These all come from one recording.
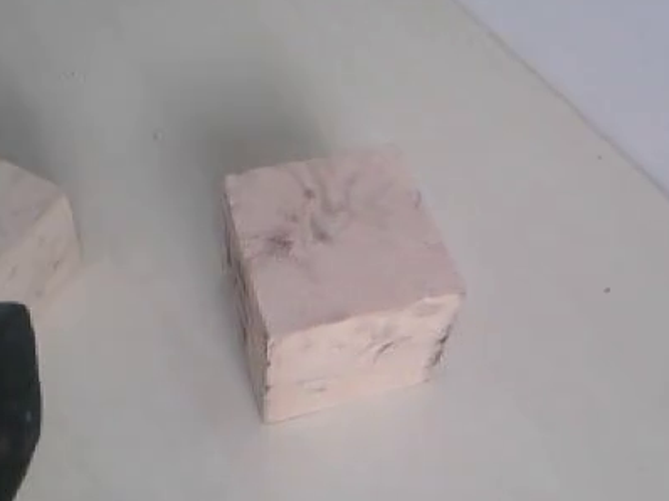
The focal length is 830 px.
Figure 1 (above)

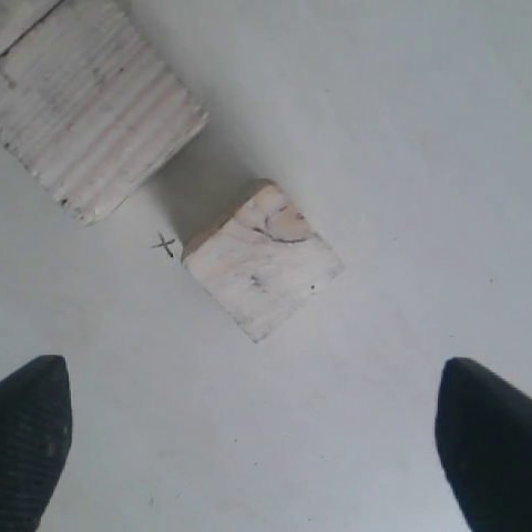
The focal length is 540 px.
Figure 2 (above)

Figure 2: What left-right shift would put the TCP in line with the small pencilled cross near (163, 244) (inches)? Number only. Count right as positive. -1.3
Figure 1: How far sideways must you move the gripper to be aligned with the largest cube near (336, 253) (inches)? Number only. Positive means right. -0.3
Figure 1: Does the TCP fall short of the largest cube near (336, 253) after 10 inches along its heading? Nope
